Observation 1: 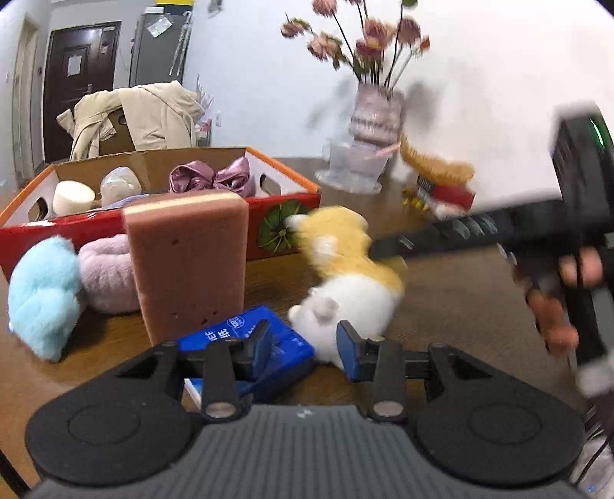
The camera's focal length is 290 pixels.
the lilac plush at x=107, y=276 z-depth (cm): 16.0
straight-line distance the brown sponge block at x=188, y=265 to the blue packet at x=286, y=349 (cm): 7.5
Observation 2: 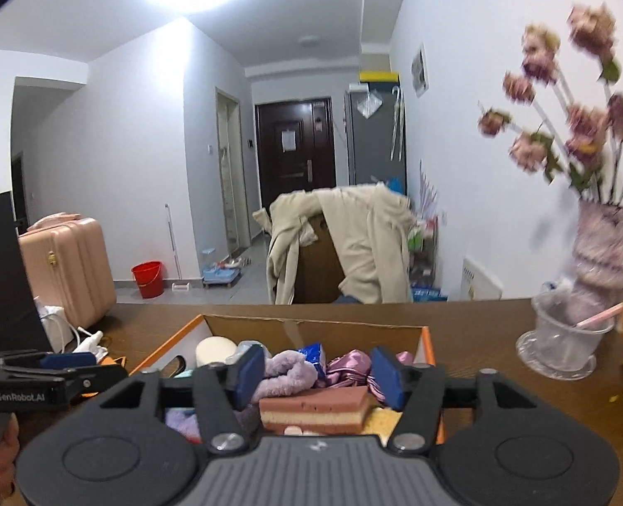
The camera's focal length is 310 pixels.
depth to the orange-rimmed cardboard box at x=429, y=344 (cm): 32.8
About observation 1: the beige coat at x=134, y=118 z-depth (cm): 83.6
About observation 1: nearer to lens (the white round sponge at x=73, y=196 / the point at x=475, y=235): point at x=475, y=235
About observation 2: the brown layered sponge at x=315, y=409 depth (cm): 26.1
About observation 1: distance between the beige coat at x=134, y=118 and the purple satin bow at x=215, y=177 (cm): 78.6
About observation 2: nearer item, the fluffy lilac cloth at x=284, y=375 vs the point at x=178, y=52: fluffy lilac cloth at x=284, y=375
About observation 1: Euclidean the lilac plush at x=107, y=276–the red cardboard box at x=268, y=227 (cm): 15.2
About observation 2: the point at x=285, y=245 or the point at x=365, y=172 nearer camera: point at x=285, y=245
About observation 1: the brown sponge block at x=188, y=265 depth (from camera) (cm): 15.3
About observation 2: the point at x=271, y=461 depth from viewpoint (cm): 4.7
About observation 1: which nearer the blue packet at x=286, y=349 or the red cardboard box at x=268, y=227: blue packet
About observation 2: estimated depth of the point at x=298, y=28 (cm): 288.0
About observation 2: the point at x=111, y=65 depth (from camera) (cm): 231.3
